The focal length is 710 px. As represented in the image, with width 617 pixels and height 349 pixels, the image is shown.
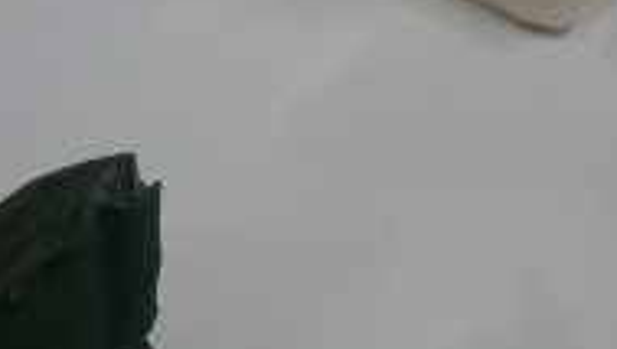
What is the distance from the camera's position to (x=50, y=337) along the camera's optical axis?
0.072 meters

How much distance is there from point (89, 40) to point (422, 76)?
126 mm

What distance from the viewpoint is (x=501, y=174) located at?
24.7 cm

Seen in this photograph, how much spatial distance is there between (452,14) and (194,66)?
132mm

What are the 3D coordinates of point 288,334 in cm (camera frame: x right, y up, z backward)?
(-0.4, -4.1, -18.4)

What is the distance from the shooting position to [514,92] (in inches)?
11.31

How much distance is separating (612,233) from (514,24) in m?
0.138

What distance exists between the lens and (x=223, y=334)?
182 millimetres

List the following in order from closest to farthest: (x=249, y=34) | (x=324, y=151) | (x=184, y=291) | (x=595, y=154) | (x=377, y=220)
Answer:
(x=184, y=291)
(x=377, y=220)
(x=324, y=151)
(x=595, y=154)
(x=249, y=34)

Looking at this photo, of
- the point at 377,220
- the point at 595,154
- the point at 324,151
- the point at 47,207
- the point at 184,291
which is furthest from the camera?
the point at 595,154

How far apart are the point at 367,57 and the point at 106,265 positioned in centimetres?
22.0

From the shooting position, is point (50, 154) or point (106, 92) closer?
point (50, 154)

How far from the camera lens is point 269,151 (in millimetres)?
236

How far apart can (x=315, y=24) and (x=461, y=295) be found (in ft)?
0.478

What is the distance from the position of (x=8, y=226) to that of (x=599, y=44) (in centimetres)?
32.2

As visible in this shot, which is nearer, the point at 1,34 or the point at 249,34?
the point at 1,34

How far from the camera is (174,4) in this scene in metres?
0.294

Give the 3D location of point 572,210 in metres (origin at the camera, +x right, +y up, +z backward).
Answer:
(0.093, -0.013, -0.238)

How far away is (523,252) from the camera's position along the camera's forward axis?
21.9cm

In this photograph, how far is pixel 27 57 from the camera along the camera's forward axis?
253 mm

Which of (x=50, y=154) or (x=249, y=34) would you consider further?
(x=249, y=34)

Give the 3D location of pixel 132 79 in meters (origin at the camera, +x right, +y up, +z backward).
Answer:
(-0.059, 0.033, -0.253)

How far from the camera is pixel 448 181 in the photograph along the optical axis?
239 mm
